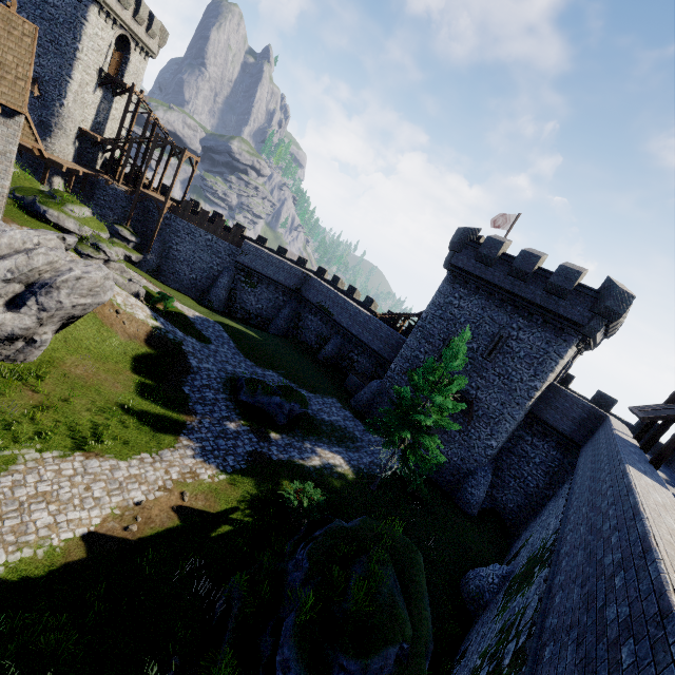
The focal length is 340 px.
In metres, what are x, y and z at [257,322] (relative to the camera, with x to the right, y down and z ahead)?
(-9.90, -1.90, 41.97)

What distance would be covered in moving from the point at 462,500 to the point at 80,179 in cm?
4685

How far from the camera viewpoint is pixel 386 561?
11578 millimetres

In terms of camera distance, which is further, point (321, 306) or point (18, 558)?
point (321, 306)

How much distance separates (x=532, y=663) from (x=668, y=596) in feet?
8.97

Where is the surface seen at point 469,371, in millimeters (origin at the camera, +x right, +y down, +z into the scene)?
(9627, 2493, 24547)

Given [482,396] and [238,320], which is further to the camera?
[238,320]

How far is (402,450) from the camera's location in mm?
18422

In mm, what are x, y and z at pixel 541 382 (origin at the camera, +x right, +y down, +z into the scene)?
(13209, 2901, 21844)

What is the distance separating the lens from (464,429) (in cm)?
2434

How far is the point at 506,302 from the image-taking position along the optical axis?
77.2 ft

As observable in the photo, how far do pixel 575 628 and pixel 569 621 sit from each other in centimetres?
39

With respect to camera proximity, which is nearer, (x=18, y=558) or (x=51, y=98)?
(x=18, y=558)

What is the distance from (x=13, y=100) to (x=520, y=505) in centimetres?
3528

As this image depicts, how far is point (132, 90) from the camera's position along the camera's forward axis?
35.3 metres

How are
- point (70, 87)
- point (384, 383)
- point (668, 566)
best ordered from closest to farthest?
point (668, 566) → point (384, 383) → point (70, 87)

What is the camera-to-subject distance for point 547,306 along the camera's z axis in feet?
70.8

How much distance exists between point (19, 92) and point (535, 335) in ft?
94.3

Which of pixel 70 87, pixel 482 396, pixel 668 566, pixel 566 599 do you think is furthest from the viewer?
pixel 70 87

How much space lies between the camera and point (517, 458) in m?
24.7

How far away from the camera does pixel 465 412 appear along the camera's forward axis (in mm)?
23906

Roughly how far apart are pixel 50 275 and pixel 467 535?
24.9 m

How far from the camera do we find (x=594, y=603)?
455cm
